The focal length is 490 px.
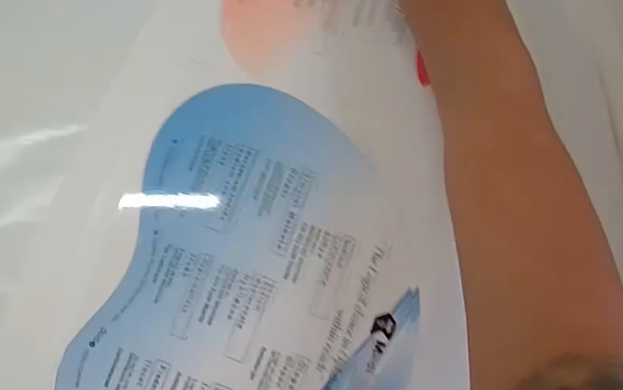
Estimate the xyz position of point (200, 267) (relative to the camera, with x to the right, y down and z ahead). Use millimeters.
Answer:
(-73, 49, 316)

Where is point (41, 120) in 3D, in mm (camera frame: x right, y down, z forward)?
(-195, -56, 314)

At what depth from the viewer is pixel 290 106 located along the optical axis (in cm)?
35.2

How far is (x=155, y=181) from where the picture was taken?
0.323m

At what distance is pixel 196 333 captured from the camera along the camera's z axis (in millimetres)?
304

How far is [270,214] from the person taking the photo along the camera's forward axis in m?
0.331

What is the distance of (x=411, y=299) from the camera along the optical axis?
332mm

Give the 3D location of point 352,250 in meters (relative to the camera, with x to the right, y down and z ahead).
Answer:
(0.029, 0.038, 0.334)

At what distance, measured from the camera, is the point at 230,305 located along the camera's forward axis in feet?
1.024

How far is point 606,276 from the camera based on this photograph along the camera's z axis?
20.9 centimetres

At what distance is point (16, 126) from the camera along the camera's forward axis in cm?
30.9

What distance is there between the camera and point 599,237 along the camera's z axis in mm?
223

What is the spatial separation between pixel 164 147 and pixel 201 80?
5.8 cm
